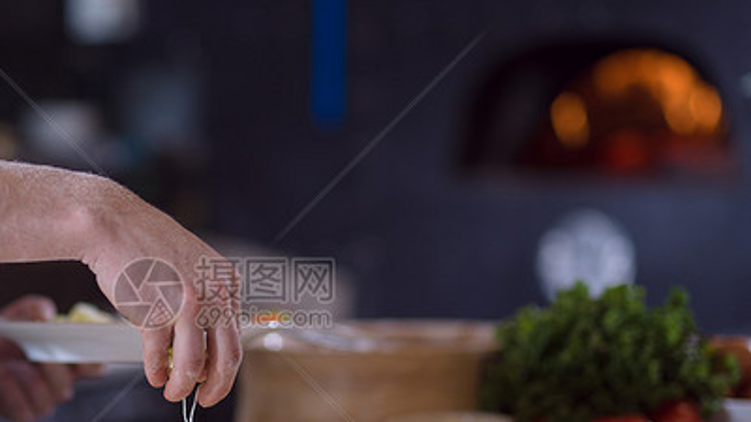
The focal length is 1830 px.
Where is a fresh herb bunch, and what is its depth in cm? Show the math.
Location: (601, 361)
Edge pixels: (485, 370), (731, 359)
Span in the image = √((731 - 485)² + (370 - 359)²) = 246 px
Real span ≈ 23.3 cm
Depth = focal length × real span / span in the image = 1830 × 23.3 / 246 = 173.3 cm
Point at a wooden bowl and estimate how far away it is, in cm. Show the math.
Location: (355, 381)
Edge pixels: (239, 407), (494, 349)
Span in the image = √((494 - 239)² + (407 - 349)²) = 262 px
Real span ≈ 25.9 cm
Depth = focal length × real span / span in the image = 1830 × 25.9 / 262 = 180.9 cm
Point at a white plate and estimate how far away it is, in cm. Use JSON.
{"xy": [70, 340], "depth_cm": 152.9}
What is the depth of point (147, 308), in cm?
132.1
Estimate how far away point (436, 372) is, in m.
1.815
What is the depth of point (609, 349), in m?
1.727
